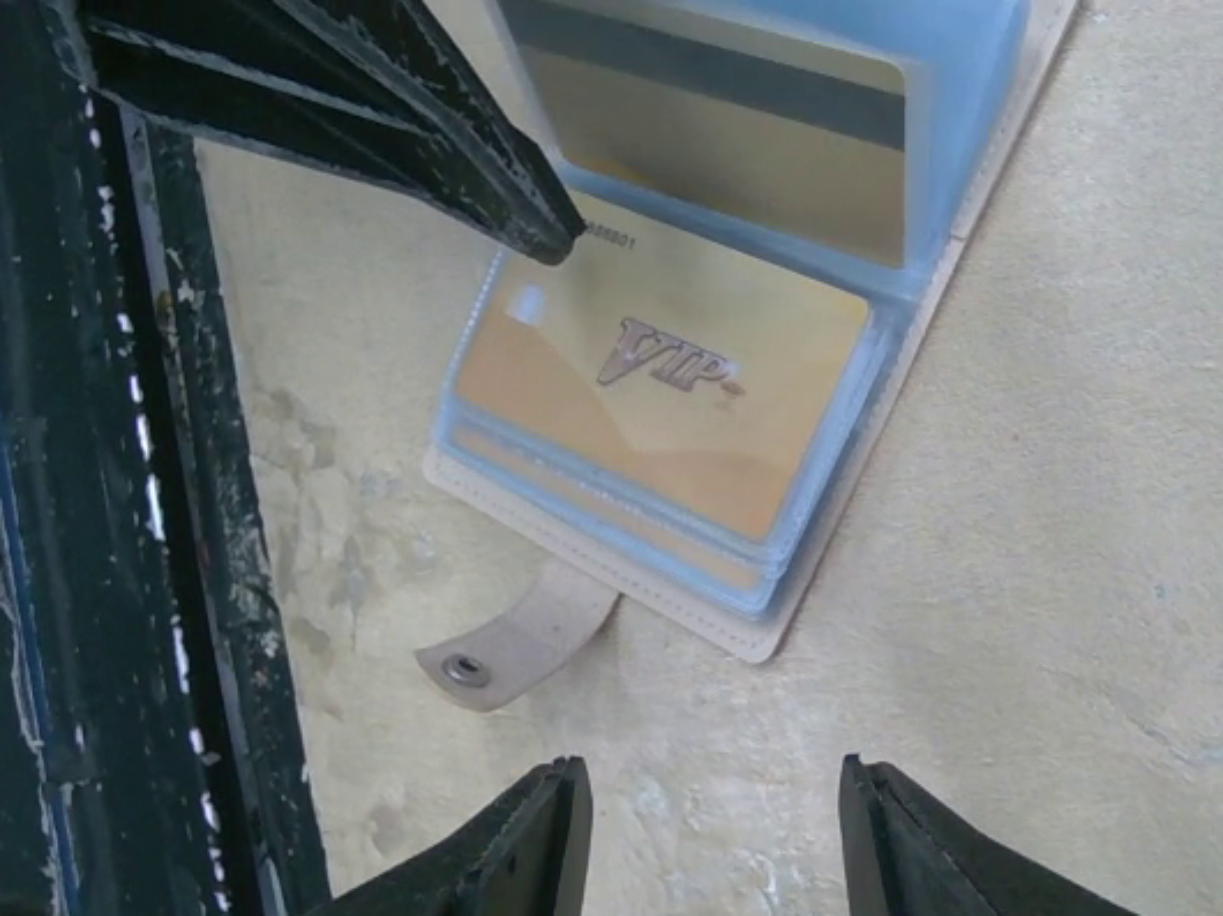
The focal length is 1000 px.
Please say whether the gold card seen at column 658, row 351 is narrow enough for gripper fingers that open to 0.09 metres.
1) No
2) Yes
2
Which direction in the image, down or up, should the beige bifold card holder seen at column 774, row 128 be moved toward the gold card?
1) up
2) down
2
